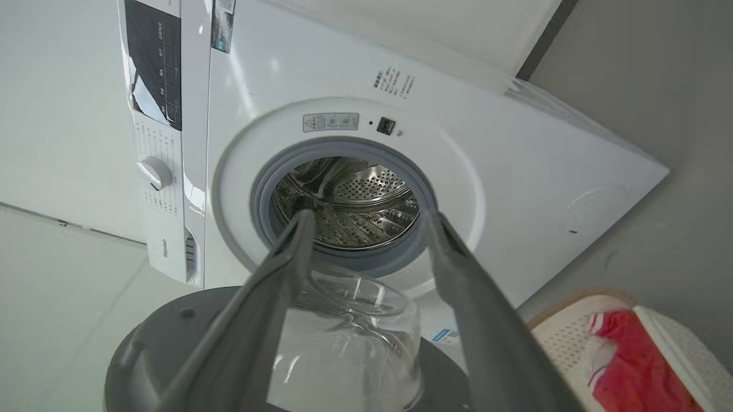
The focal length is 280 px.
[request] camera distance: the point at (538,205) less than the point at (126,276)?
[reply] Yes.
[request] The point at (588,63) is how far from the camera? Give it in inches.
[reply] 27.0 in, roughly.
[request] How far back from the lens is the point at (273,59)? Give it in inches.
[reply] That's 13.5 in.
